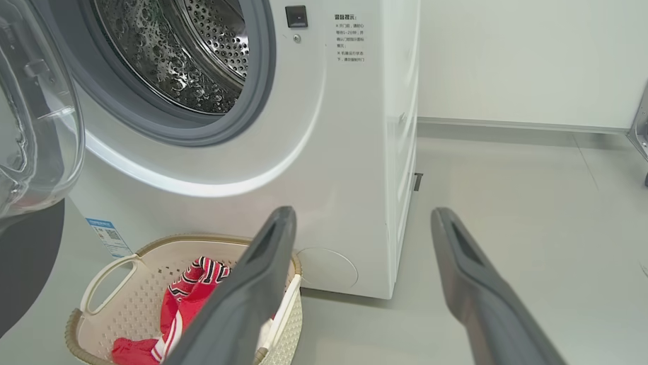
What's the distance to the basket at (195,241) from the camera position? I need it in inches. Leave out the unit. 20.9
quick q: the white partition at (533,30) under 50 inches from the cam? Yep
distance from camera to the spot at pixel (547,79)? I need it in inches. Leave out the unit. 32.1
When you look at this photo, can you tell me which of the two, the spot at pixel (92,83) or the spot at pixel (455,169), is positioned farther away from the camera that took it? spot at pixel (455,169)
I want to know how far the basket at (195,241) is from the white partition at (533,30). I need it in inches. Leave out the unit. 32.4
